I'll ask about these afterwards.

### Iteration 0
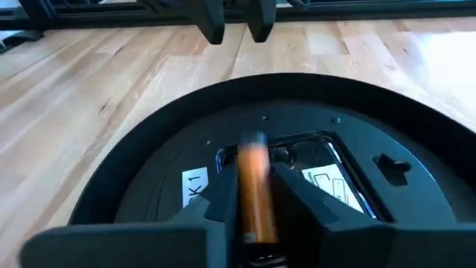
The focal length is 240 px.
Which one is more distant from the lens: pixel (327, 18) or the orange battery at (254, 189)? pixel (327, 18)
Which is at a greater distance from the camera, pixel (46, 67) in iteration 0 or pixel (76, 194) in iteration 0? pixel (46, 67) in iteration 0
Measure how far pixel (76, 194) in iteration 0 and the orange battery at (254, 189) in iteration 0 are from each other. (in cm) 13.7 cm

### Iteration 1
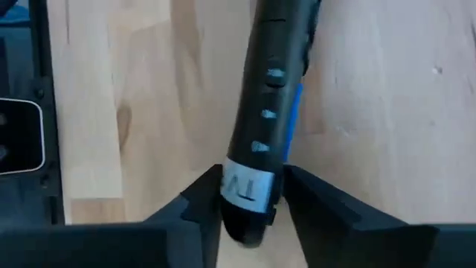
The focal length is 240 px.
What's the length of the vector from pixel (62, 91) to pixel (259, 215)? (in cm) 14.1 cm
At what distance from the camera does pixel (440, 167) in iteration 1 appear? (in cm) 8.5 cm
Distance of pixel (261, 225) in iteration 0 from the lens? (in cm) 8.8 cm
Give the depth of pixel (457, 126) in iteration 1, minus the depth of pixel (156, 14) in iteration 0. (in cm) -30.7 cm
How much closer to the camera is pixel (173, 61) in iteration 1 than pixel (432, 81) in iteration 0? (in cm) 10.5 cm
